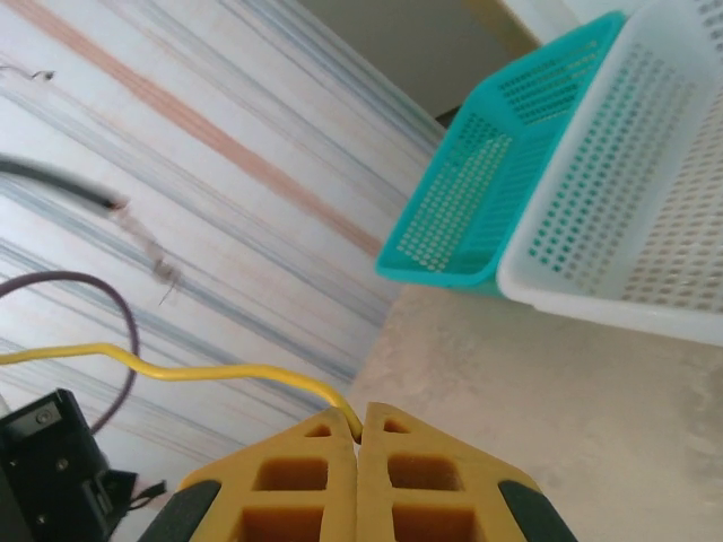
Estimate the camera's range to the point at 495,427.
The distance from the camera to the point at 495,427 comes out to 45.1 centimeters.
How do the point at 584,242 and the point at 19,110 compare, which is closer to the camera?
Between the point at 584,242 and the point at 19,110, the lens is nearest to the point at 584,242.
What distance is the point at 267,339 from the camera at?
From the lens, the point at 267,339 is about 75.0 centimeters away.
how far the point at 120,115 from the point at 294,308
The direct distance between the point at 120,115 and the point at 294,308 works out to 40.1 centimeters.
Compute the depth of the point at 242,348 in camera coordinates.
Along the camera's viewing axis, the point at 242,348 is 73.3 centimeters out.
